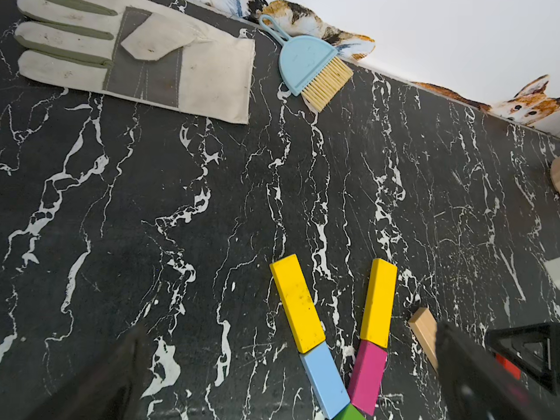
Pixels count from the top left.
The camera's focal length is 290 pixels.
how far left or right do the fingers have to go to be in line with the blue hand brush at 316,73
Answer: 0.034 m to the right
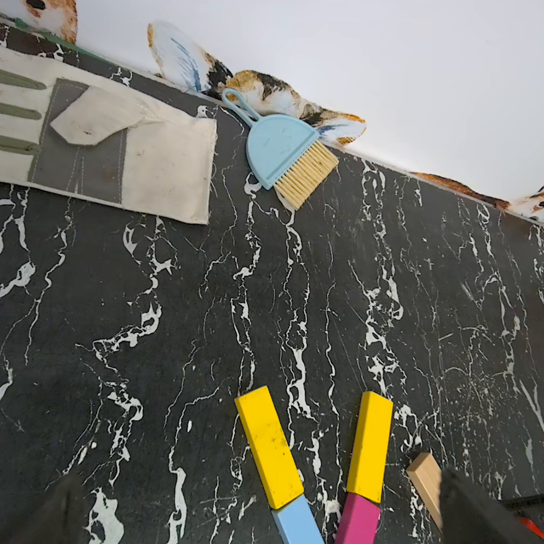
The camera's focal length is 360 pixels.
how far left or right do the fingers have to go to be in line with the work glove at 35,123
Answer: 0.209 m to the left
